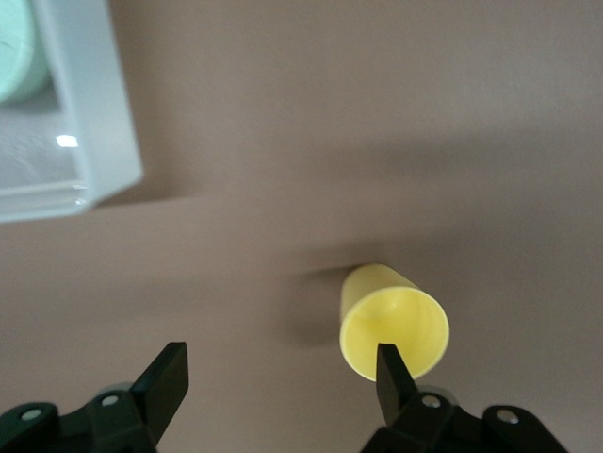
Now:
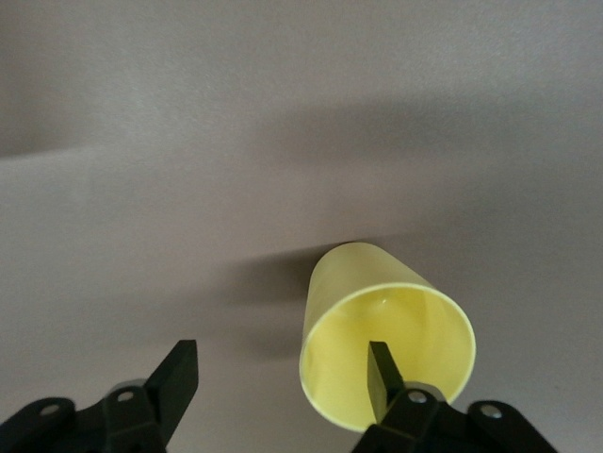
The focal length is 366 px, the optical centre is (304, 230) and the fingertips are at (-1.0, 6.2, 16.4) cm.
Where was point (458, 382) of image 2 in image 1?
[430, 362]
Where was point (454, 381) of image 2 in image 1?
[428, 362]
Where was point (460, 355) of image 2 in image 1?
[437, 342]
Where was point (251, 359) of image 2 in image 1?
[295, 347]
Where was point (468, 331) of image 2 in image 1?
[445, 325]
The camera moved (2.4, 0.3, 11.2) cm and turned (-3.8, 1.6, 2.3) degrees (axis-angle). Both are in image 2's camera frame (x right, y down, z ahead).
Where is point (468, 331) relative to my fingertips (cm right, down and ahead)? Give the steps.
Same point in image 1: (445, 325)
Lens distortion: small
Corrected for the turn = (445, 325) rotated by (3.8, -1.6, -2.3) degrees = (435, 293)
Disparity in y = 293 - 331 = -38 px
Pixels from centre = 293 - 230 = 63 px
Depth = (focal length × move down - pixels from centre × move ahead) / disparity = (366 × 0.3 - 63 × 11.2) / (-38) = (109.8 - 705.6) / (-38) = -595.8 / (-38) = 15.7 cm
Right of the camera = (x - centre x) × depth / focal length = (468 - 304) × 15.7 / 366 = 7.0 cm
Down from the camera = (y - centre y) × depth / focal length = (331 - 230) × 15.7 / 366 = 4.3 cm
From the fingertips = (right, down, depth) - fingertips = (7.0, 4.3, 15.7) - (-1.0, 6.2, 16.4) = (8.0, -1.9, -0.7) cm
Between the fingers? no
